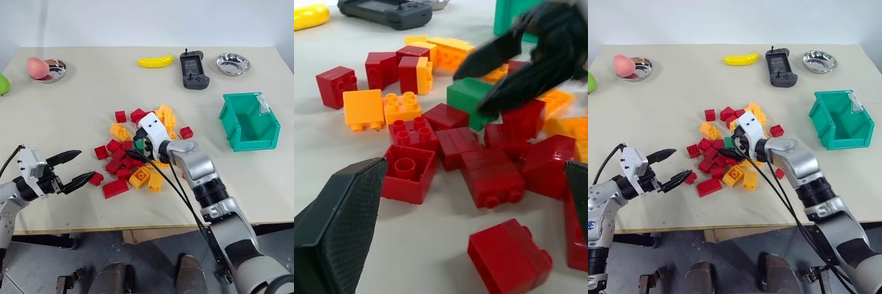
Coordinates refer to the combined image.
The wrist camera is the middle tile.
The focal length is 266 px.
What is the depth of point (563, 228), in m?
0.171
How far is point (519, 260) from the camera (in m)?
0.133
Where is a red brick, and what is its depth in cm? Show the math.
Pixel: (509, 259)
Opposite edges: (479, 274), (535, 243)
Span in the image = sqrt((535 - 479)**2 + (274 - 243)**2) = 64 px
True span ~ 3.4 cm
Depth = focal length * true span / span in the image = 266 * 3.4 / 64 = 14.1 cm
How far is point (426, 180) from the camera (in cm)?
18.4
